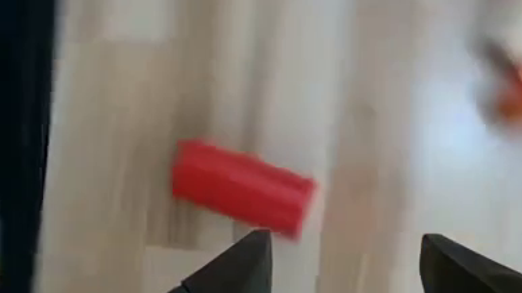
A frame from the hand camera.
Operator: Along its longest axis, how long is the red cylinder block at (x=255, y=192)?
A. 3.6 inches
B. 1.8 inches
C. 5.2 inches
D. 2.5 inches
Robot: D
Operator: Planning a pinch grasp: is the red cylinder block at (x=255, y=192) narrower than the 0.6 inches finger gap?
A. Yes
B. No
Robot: B
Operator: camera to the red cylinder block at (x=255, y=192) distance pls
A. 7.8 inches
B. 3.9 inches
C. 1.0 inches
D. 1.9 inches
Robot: A
